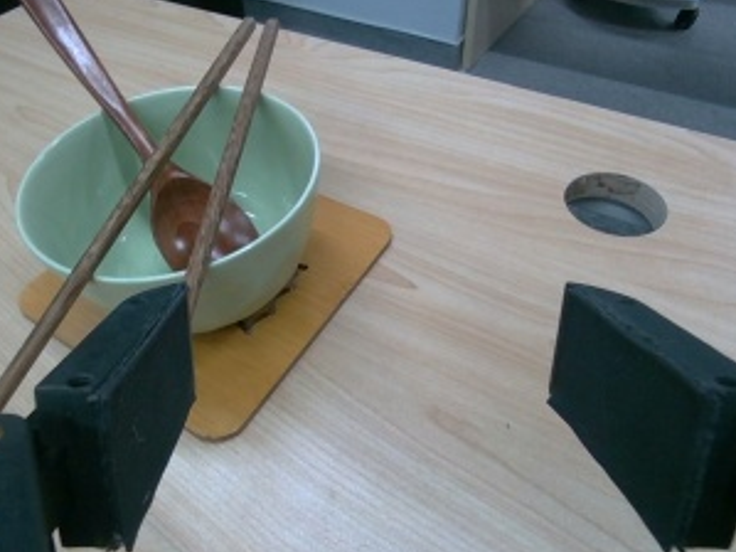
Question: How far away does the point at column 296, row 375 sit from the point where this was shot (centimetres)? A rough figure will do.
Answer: 22 centimetres

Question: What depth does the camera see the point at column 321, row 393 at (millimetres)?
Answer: 218 millimetres

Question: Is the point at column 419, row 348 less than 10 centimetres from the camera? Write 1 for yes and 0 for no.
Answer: 0

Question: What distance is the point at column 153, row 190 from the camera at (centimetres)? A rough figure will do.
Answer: 23 centimetres

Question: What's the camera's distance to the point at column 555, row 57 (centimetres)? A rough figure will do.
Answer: 156 centimetres

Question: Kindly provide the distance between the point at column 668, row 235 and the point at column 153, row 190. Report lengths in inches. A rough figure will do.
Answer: 10 inches

